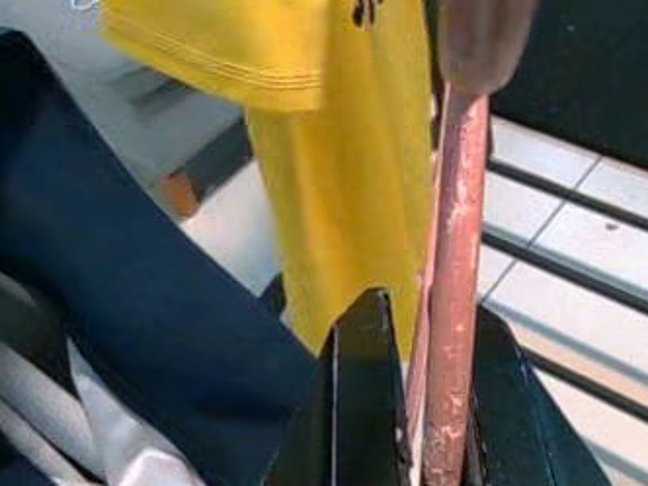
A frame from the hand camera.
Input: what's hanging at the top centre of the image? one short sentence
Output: It's a yellow piece of fabric that looks like a garment with a stitched hem.
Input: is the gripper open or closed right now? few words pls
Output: partly open, jaws apart
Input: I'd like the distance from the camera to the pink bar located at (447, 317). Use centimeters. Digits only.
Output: 7.5
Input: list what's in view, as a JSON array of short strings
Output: ["yellow cloth", "navy cloth", "pink bar", "black gripper jaws", "white tiled floor", "dark rails"]
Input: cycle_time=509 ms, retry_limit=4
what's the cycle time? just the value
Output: 509 ms
